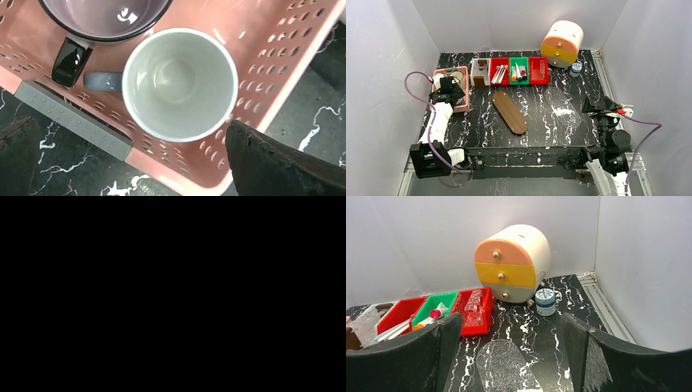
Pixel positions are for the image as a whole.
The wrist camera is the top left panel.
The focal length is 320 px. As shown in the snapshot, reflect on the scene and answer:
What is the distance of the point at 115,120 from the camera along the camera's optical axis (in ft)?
0.755

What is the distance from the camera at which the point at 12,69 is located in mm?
186

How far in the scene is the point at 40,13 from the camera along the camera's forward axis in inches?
9.97

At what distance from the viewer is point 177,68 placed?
0.868ft

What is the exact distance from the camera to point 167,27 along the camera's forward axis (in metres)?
0.270

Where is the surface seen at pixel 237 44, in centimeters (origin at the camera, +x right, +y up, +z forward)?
(5.5, 4.6, 27.9)

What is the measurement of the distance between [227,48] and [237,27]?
0.020 m

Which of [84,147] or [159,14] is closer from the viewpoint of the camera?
[159,14]

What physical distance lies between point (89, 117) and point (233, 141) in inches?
3.69

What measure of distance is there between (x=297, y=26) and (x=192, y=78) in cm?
8.5

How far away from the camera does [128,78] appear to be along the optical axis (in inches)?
7.41

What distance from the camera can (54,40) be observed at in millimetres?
257

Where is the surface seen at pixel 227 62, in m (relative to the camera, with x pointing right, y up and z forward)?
(0.031, 0.021, 0.189)

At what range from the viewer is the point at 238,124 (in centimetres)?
13.9

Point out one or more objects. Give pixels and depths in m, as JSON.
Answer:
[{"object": "white mug", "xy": [179, 85], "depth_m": 0.267}]

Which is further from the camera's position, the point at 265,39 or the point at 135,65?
the point at 265,39

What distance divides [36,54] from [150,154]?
0.443 feet

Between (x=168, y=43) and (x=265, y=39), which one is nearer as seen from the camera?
(x=168, y=43)
